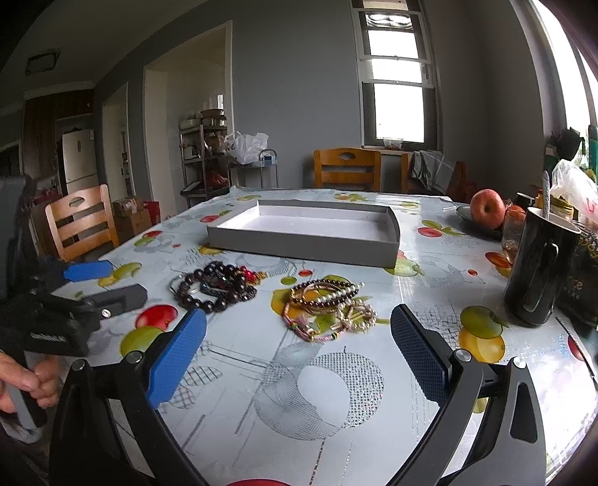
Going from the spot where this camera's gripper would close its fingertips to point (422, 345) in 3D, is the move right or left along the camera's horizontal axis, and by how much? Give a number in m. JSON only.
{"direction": "right", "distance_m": 0.050}

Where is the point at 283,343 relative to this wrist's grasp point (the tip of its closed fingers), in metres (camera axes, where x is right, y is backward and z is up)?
(-0.012, -0.057, -0.048)

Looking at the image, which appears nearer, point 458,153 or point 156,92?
point 458,153

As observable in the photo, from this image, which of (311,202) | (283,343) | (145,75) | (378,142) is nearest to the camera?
(283,343)

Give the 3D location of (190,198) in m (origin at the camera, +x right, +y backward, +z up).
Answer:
(-1.327, -2.657, 0.588)

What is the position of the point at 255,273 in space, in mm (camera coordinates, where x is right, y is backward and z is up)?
(-50, -282, -35)

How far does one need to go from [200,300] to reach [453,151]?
156.5 cm

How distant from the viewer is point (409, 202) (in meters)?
0.608

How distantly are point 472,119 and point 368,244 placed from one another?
148.2 centimetres

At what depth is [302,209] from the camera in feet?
1.628

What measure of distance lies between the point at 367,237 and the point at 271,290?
207 millimetres

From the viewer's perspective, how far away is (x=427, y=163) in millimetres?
1067

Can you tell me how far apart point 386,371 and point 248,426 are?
4.28 inches

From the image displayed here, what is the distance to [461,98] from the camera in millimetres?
952

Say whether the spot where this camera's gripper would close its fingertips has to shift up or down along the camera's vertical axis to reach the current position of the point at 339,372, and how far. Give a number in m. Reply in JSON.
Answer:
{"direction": "down", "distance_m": 0.060}

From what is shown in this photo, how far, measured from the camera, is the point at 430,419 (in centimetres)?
10.0

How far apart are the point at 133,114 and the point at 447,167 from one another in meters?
2.958

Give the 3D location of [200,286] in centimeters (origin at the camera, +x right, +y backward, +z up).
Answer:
(-11.9, -26.7, -5.1)

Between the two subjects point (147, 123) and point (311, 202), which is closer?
point (311, 202)

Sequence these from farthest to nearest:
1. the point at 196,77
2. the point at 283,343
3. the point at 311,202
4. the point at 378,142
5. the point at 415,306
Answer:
the point at 196,77 > the point at 378,142 > the point at 311,202 > the point at 415,306 > the point at 283,343

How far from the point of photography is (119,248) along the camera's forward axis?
1.308 ft

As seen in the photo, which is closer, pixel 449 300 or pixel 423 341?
pixel 423 341

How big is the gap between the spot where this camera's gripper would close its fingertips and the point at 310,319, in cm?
9.2

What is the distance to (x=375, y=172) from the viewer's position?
1.298 meters

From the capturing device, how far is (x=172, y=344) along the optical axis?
0.076m

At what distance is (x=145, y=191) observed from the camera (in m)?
2.133

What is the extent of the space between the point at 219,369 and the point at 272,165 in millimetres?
1446
